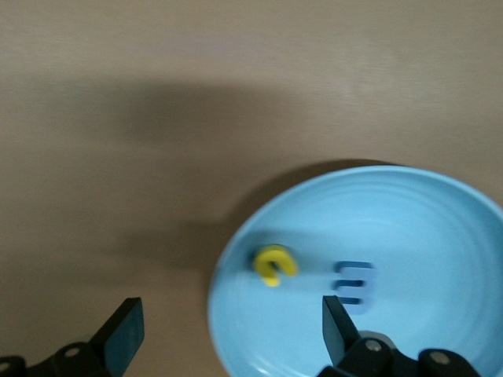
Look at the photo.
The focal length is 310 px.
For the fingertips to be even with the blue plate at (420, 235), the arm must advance 1.2 inches.
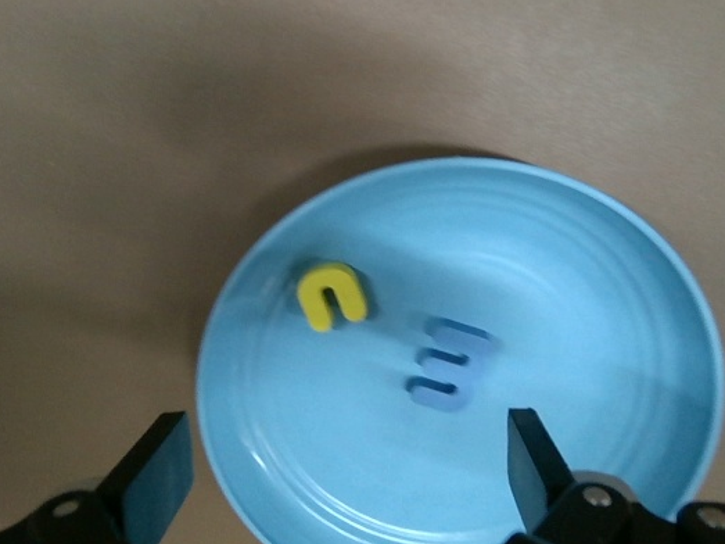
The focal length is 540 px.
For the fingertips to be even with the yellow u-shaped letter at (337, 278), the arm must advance 1.7 inches.
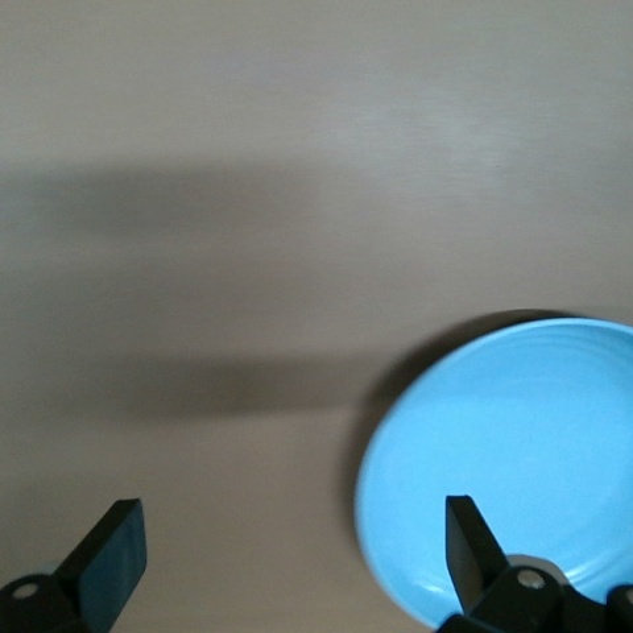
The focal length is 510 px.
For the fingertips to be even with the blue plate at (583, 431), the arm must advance 4.5 inches.
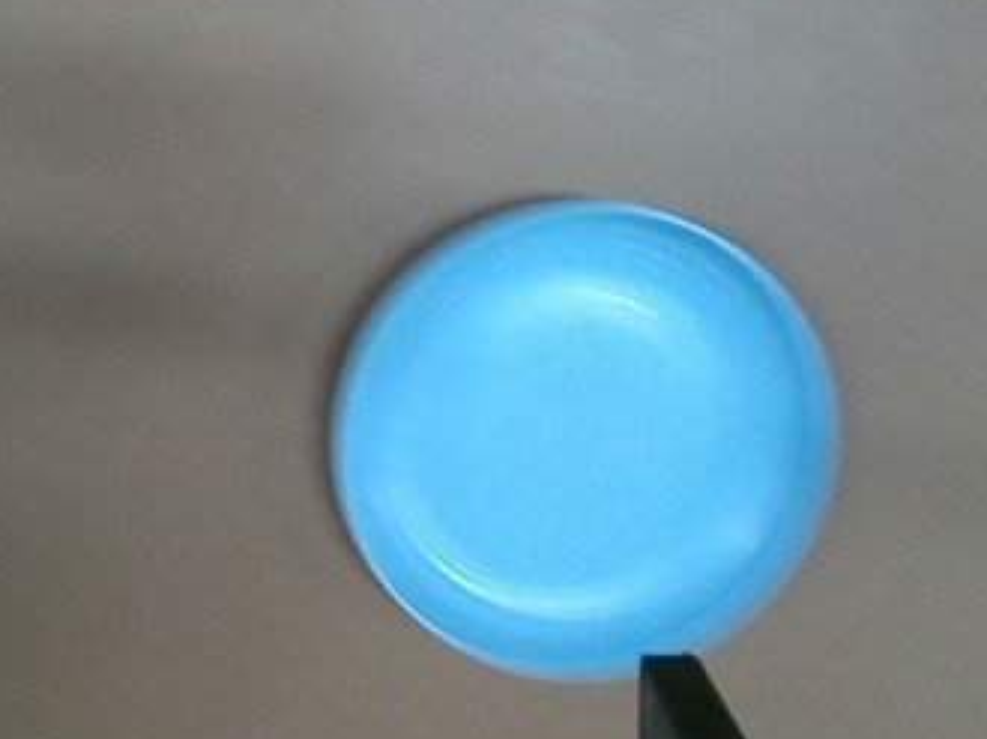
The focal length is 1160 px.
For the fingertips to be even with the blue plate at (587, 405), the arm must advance 12.2 inches.
